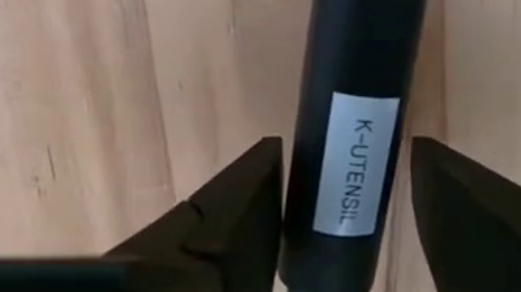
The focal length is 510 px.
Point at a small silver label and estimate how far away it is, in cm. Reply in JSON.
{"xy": [363, 115], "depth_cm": 8.7}
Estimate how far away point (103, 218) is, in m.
0.137
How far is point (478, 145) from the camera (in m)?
0.118
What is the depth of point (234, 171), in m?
0.086
